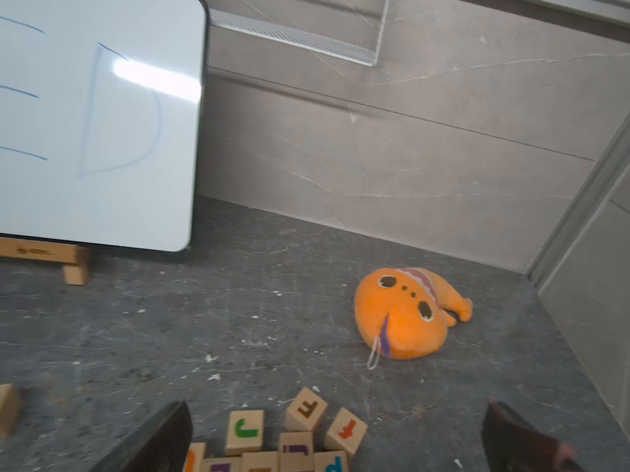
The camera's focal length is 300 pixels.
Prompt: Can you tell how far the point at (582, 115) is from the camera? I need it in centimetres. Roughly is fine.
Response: 46

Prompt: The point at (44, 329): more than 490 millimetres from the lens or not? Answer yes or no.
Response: no

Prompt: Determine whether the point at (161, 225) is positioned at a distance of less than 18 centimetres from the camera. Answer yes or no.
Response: no

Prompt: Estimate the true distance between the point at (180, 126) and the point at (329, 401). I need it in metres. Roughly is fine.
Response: 0.35

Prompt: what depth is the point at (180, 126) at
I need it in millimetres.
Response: 385

